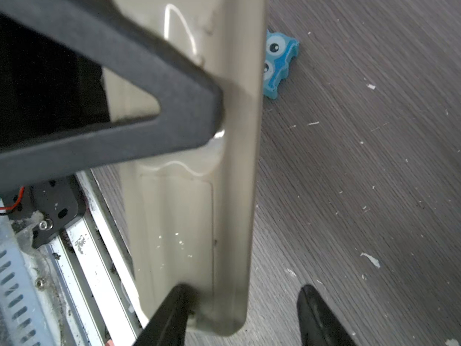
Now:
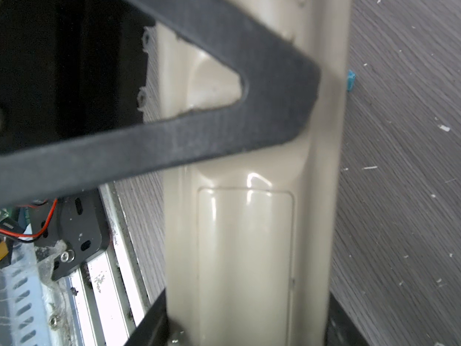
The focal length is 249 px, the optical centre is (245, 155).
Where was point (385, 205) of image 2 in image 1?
[325, 153]
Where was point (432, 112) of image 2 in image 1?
[362, 73]
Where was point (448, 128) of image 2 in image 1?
[374, 87]
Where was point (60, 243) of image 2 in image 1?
[36, 213]
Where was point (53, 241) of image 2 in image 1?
[28, 213]
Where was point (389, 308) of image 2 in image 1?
[328, 233]
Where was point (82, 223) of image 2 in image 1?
[57, 193]
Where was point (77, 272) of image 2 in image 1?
[56, 239]
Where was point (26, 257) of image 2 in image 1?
[2, 232]
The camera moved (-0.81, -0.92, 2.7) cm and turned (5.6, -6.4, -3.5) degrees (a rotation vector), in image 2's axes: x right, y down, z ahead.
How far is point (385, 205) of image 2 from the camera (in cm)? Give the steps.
Match in image 1: (325, 153)
Lens distortion: small
Without the rotation = (325, 153) rotated by (-5.6, 6.4, 3.5) degrees = (357, 184)
Shift in x = 357 - 385 = -28 px
Pixels from centre = 357 - 245 = 112 px
Depth = (focal length * move right - pixels from centre * move ahead) / shift = (249 * (-0.81) - 112 * 2.7) / (-28) = (-201.69 - 302.4) / (-28) = -504.09 / (-28) = 18.0 cm
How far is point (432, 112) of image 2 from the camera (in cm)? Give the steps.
Match in image 1: (362, 73)
Lens distortion: small, but non-square pixels can throw off triangulation
Depth: about 18.3 cm
